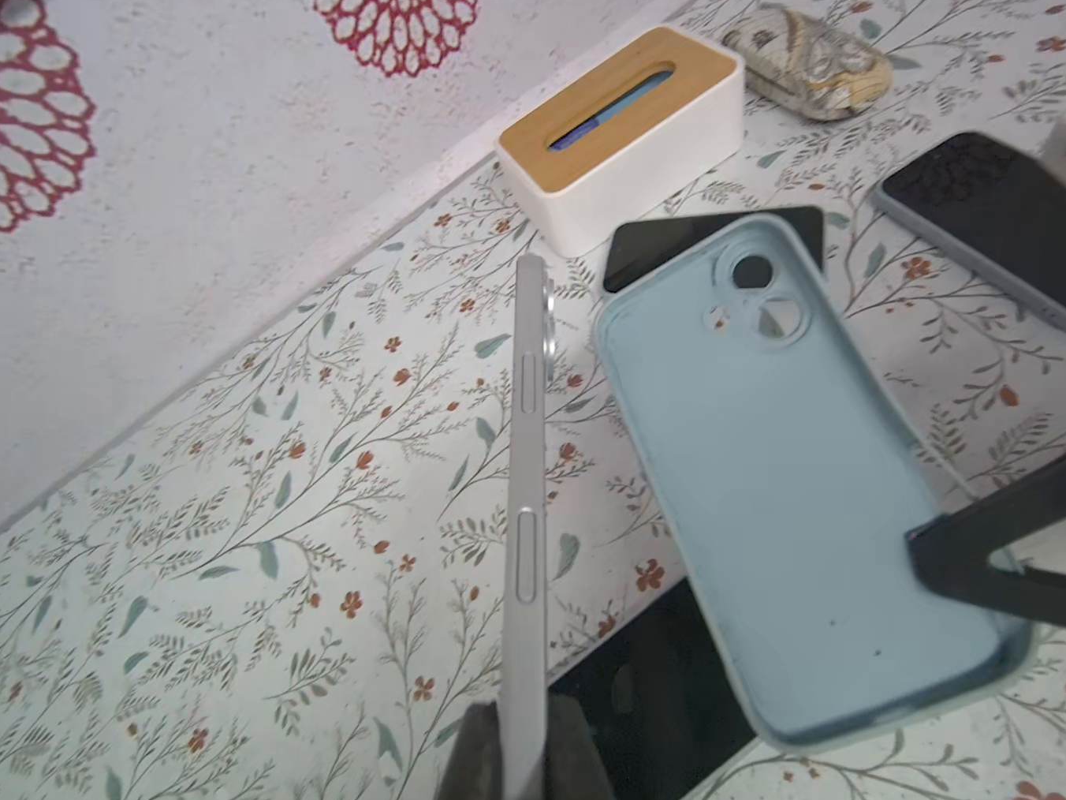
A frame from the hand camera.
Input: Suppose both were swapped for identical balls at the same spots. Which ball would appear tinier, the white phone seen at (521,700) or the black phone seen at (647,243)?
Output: The black phone
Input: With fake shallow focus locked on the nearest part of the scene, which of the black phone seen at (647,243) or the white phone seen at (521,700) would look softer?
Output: The black phone
